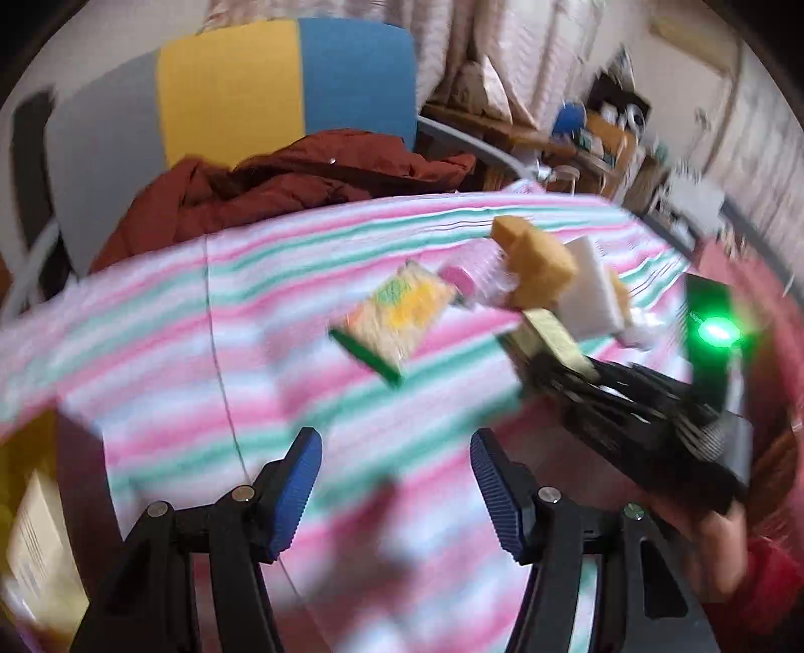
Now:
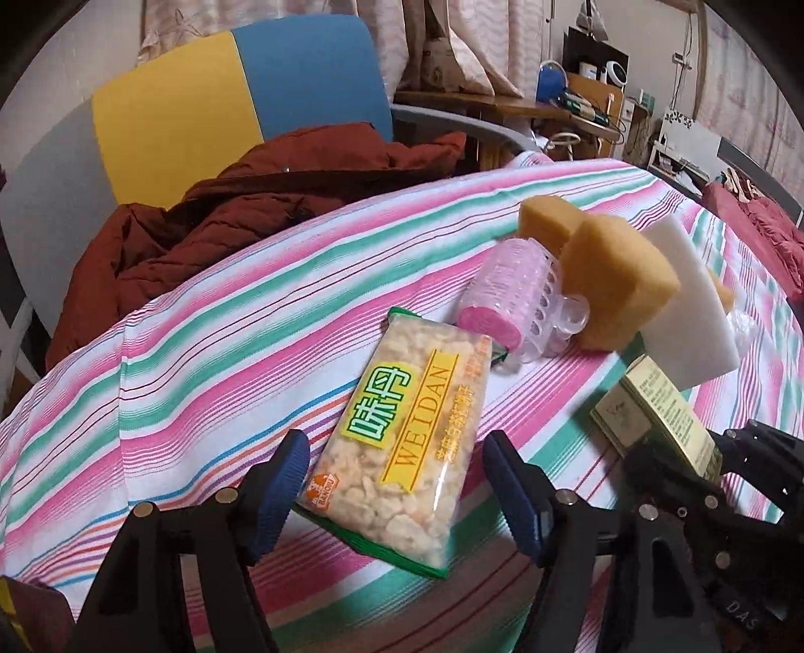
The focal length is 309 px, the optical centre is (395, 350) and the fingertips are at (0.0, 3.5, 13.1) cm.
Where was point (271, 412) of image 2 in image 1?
[329, 301]
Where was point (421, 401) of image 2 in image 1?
[413, 299]
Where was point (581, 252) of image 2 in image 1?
[519, 248]
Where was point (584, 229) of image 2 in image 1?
[523, 234]
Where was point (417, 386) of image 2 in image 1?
[413, 293]
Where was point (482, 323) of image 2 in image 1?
[453, 277]
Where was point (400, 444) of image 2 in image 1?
[397, 312]
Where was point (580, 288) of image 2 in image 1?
[516, 269]
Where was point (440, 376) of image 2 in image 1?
[425, 292]
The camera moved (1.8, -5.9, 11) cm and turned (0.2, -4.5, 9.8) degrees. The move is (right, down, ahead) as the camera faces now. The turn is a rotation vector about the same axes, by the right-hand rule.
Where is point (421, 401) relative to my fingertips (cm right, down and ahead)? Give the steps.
Same point in image 1: (413, 299)
Lens distortion: small
Without the rotation = (413, 299) rotated by (-0.2, 4.5, -9.8) degrees = (428, 295)
Shift in y = 295 - 401 = -106 px
Pixels from centre = 295 - 350 = -55 px
Depth = (focal length * move down - pixels from centre * move ahead) / shift = (309 * (-5.9) - (-55) * 11) / (-106) = (-1823.1 - (-605)) / (-106) = -1218.1 / (-106) = 11.5 cm
Right of the camera = (x - centre x) * depth / focal length = (421 - 395) * 11.5 / 309 = 1.0 cm
Down from the camera = (y - centre y) * depth / focal length = (401 - 350) * 11.5 / 309 = 1.9 cm
From the fingertips = (right, down, depth) - fingertips = (1.0, 1.9, 11.5) - (0.0, 3.5, 13.1) = (1.0, -1.6, -1.6) cm
Between the fingers? no
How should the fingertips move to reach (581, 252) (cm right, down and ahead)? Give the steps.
Same point in image 1: (519, 248)
Lens distortion: too large to triangulate
Depth by eye ~ 13.0 cm
Right of the camera ~ 9.4 cm
Down from the camera ~ -5.0 cm
From the fingertips = (right, down, depth) - fingertips = (9.4, -5.0, 13.0) - (0.0, 3.5, 13.1) = (9.4, -8.5, -0.1) cm
Between the fingers? no
